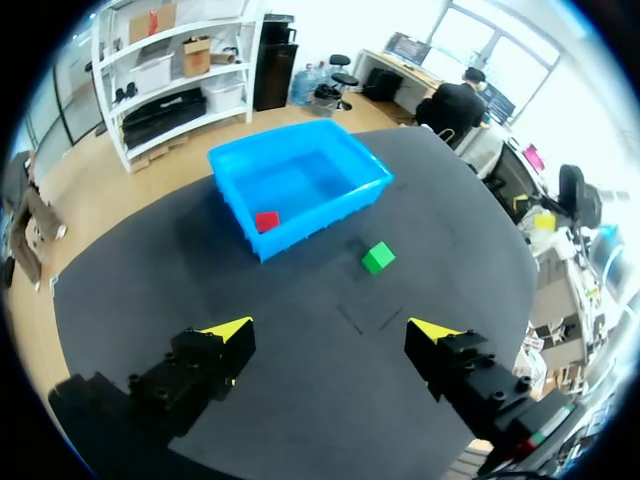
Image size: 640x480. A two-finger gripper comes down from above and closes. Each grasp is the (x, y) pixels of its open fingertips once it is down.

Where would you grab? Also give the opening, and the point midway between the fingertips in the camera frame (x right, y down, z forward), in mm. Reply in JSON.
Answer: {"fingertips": [[365, 247], [388, 271]], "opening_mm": 49, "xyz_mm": [69, 22, 300]}

